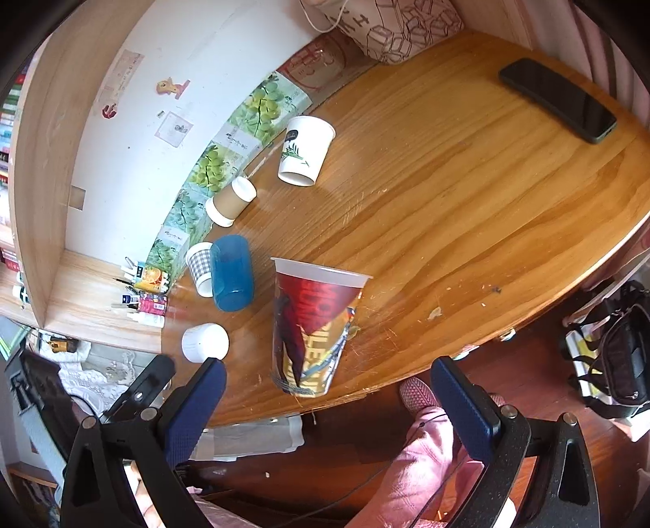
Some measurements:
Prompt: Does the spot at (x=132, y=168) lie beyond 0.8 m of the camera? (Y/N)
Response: N.

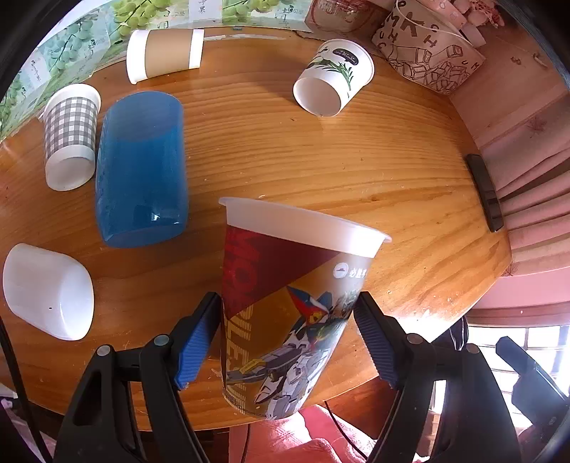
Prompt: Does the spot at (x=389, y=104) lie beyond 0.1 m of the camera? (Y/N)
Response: Y.

